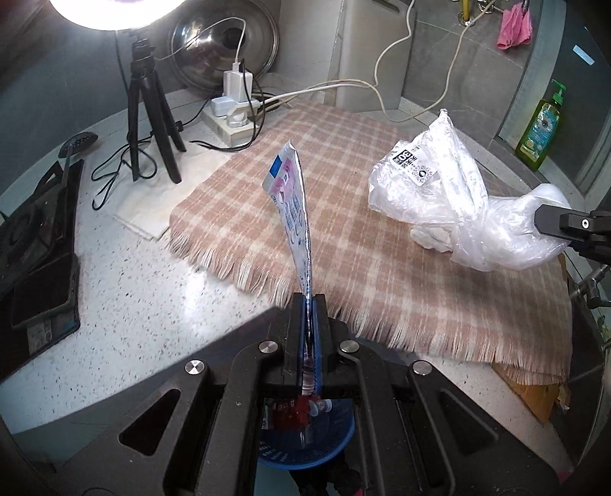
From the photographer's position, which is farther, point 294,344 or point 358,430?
point 294,344

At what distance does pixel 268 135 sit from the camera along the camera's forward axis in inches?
14.52

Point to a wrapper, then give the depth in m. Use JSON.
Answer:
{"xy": [292, 202], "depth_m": 0.136}

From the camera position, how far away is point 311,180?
0.31 meters

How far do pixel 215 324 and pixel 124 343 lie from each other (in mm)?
99

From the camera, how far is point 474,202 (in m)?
0.12

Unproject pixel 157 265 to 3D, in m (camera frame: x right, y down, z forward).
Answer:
(-0.157, 0.026, 0.212)

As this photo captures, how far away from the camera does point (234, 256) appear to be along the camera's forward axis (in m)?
0.21

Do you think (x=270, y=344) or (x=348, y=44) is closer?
(x=270, y=344)

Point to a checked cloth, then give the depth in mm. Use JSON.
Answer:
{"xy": [382, 244], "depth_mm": 256}

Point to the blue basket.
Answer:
(306, 454)

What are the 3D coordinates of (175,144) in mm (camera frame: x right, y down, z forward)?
(-214, -157, 317)

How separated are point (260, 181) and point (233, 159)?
6.5 cm

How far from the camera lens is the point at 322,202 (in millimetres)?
286

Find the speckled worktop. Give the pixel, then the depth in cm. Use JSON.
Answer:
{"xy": [145, 290], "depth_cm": 19.3}

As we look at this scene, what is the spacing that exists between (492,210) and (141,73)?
0.37 meters

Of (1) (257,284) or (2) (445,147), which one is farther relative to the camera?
(1) (257,284)

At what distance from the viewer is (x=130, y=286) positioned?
0.19m

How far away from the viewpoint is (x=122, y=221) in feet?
0.77

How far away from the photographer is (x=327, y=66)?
44.0 centimetres

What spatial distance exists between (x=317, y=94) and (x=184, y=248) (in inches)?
18.93
